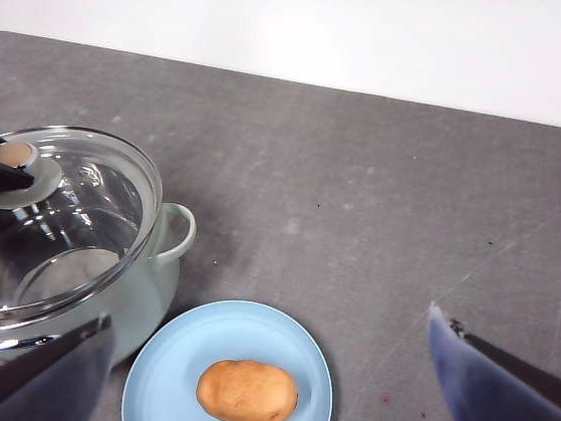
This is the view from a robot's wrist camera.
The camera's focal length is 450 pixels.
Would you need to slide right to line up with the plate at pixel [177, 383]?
No

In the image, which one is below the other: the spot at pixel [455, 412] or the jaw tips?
The spot at pixel [455, 412]

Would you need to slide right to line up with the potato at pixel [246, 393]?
No

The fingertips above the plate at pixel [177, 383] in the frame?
Yes

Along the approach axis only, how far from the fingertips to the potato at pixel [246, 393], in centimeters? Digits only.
21.1

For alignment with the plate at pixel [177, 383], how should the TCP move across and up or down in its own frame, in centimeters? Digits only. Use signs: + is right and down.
-9.9, 23.1

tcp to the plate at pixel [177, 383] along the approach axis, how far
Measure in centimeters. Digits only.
26.2

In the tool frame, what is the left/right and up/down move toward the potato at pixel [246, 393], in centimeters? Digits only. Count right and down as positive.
-2.5, 20.1

